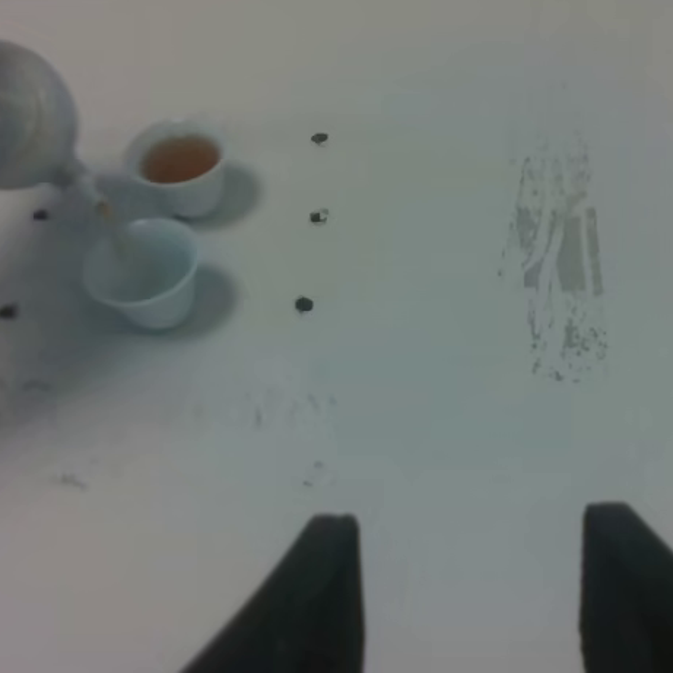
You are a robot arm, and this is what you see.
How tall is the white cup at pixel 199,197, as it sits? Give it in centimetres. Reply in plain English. The white cup at pixel 199,197 stands 3.9 cm high.
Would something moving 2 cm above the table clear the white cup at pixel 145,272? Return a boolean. false
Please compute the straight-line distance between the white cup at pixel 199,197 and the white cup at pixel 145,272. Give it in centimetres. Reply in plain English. The distance of the white cup at pixel 199,197 from the white cup at pixel 145,272 is about 5.7 cm.
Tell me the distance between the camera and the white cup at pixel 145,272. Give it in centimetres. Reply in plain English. The estimated depth of the white cup at pixel 145,272 from the camera is 47.2 cm.
